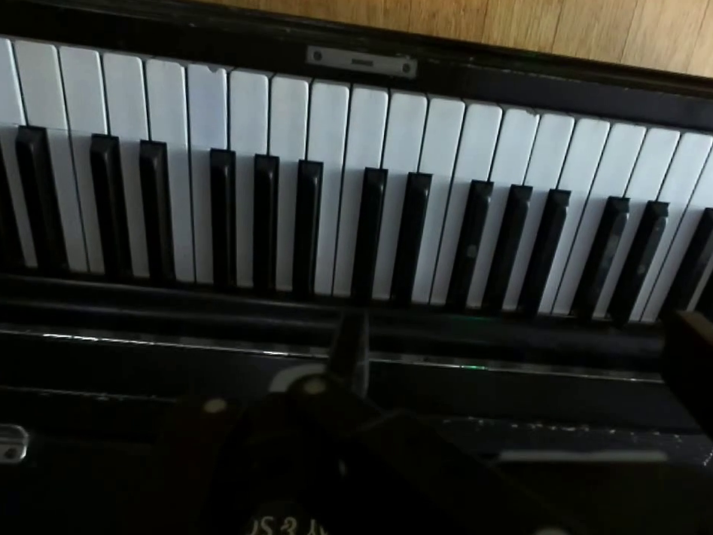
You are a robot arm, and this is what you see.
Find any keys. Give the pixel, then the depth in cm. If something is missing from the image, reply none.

(406,133), 34.3 centimeters

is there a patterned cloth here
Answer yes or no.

no

